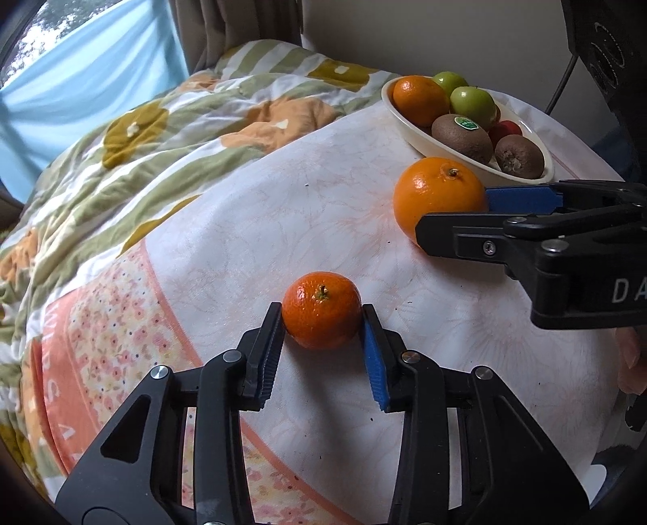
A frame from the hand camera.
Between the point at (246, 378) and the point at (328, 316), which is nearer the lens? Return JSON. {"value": "point at (246, 378)"}
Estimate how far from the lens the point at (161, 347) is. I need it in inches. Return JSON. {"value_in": 4.6}
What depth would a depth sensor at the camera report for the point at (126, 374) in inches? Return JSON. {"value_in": 4.1}
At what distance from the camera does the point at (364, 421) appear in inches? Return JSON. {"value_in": 3.9}
